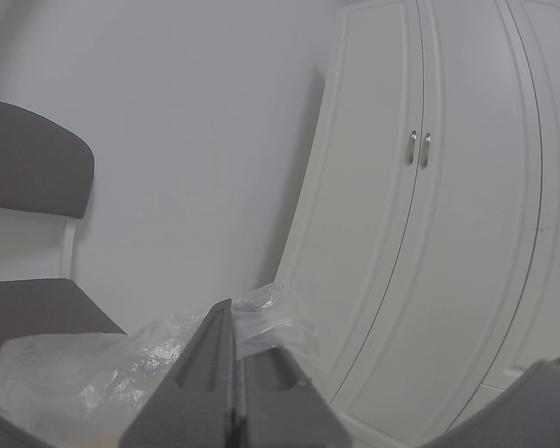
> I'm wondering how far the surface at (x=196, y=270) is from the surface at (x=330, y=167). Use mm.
About 649 millimetres.
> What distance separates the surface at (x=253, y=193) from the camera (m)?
Approximately 0.963 metres.
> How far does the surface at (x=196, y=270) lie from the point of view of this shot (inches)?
Roughly 32.7 inches from the viewpoint.
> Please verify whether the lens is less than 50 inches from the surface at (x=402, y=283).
yes
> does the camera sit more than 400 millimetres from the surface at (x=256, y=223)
yes
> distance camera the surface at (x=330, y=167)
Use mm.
810 millimetres from the camera.
